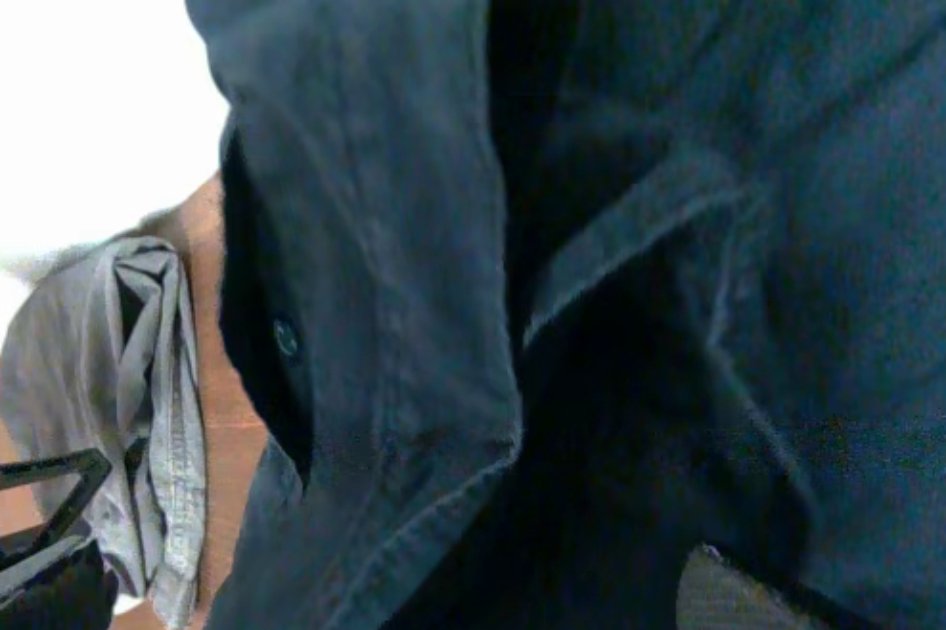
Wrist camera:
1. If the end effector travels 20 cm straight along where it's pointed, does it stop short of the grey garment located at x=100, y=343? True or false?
true
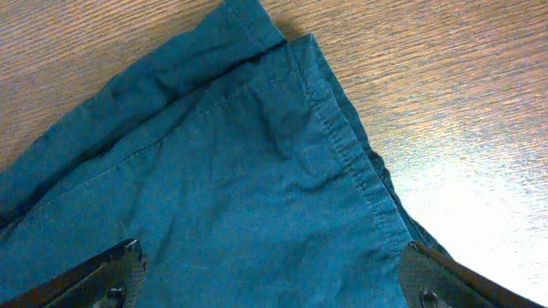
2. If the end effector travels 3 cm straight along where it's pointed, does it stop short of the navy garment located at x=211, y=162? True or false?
true
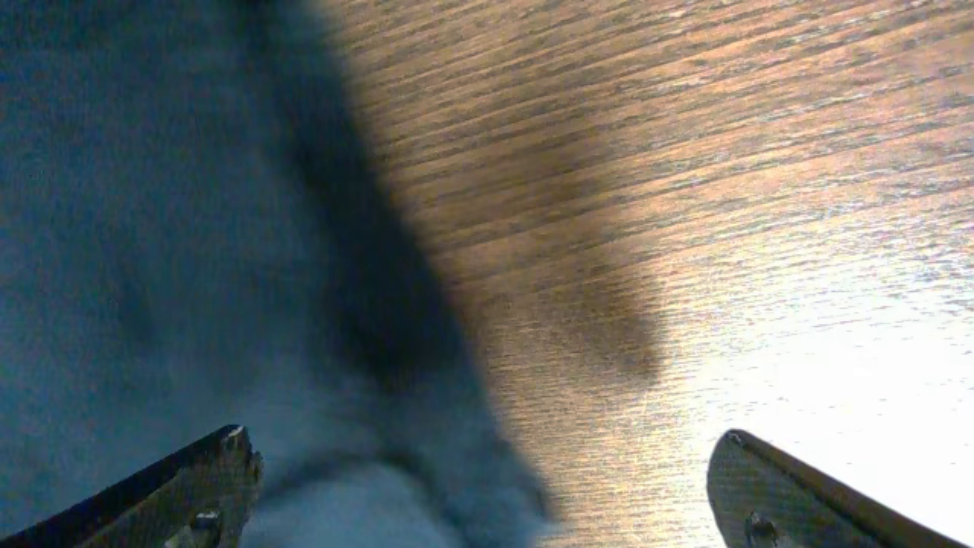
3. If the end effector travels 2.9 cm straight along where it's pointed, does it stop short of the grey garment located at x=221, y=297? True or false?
true
